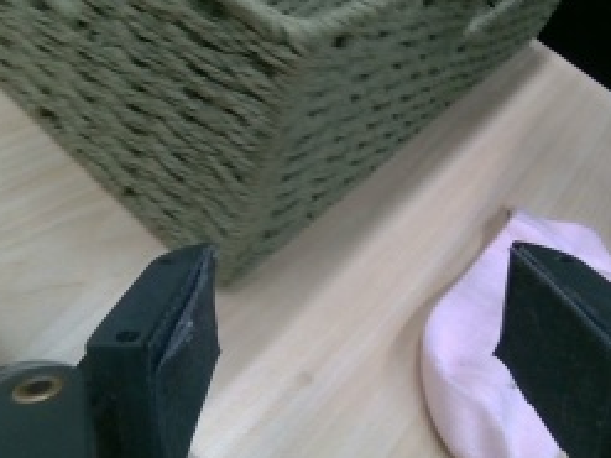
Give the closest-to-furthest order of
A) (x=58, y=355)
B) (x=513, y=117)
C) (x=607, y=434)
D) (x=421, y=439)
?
1. (x=607, y=434)
2. (x=58, y=355)
3. (x=421, y=439)
4. (x=513, y=117)

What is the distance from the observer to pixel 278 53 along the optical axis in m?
0.139

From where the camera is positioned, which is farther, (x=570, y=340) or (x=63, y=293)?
(x=63, y=293)

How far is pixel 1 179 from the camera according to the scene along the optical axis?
221mm

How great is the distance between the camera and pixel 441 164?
31.8cm

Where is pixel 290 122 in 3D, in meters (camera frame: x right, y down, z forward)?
(-0.004, -0.031, 0.161)

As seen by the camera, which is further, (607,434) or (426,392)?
(426,392)

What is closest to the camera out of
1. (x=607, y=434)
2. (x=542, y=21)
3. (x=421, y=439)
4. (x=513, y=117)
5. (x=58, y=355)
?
(x=607, y=434)

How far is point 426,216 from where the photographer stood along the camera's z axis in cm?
28.6

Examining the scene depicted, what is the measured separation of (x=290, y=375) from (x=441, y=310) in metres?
0.077

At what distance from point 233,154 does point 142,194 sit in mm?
65

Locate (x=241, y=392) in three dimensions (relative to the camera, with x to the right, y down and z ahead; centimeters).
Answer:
(-2.4, 6.1, 19.8)

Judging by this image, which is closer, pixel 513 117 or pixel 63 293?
pixel 63 293

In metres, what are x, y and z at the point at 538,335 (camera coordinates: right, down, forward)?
(0.039, 0.018, 0.088)

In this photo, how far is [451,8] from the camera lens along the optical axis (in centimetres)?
21.8

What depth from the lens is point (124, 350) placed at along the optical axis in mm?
69

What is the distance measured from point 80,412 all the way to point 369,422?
0.164 meters

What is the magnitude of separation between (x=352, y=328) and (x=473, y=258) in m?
0.088

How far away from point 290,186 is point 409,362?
9.2 cm

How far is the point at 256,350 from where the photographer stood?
8.26 inches

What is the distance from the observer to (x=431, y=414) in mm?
212

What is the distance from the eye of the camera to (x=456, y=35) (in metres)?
0.252

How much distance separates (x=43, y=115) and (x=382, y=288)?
0.553ft
